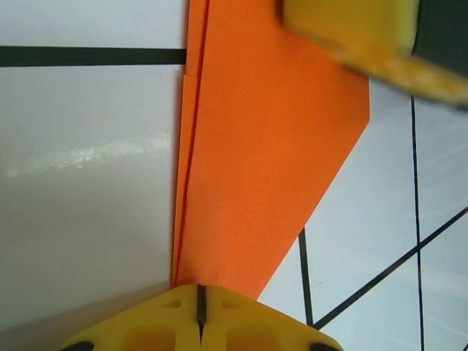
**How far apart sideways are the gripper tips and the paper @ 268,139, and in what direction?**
Right: 22 mm

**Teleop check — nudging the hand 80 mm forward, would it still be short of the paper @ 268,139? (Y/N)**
N

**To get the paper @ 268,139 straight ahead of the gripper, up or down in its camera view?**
Up

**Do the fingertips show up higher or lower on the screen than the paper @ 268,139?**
Lower

